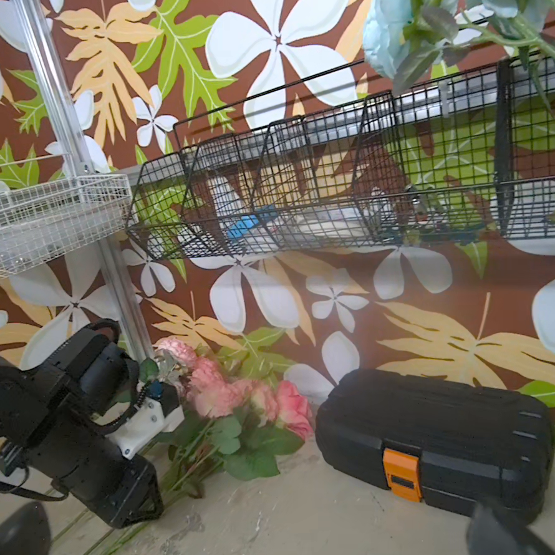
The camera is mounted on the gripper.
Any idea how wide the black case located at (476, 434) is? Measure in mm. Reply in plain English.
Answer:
Measured across, the black case located at (476, 434) comes to 140 mm.
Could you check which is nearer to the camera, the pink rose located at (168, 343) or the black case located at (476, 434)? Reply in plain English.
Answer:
Between the pink rose located at (168, 343) and the black case located at (476, 434), the lens is nearest to the black case.
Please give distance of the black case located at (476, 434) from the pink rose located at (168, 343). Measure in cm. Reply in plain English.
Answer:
The pink rose located at (168, 343) lies at a distance from the black case located at (476, 434) of about 48.4 cm.
